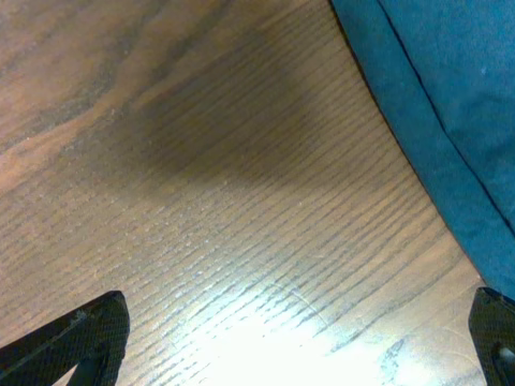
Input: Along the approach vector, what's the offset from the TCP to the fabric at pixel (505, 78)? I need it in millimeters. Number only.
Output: 118
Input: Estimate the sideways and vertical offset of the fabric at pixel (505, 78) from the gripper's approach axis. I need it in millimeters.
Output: 109 to the right / 50 up
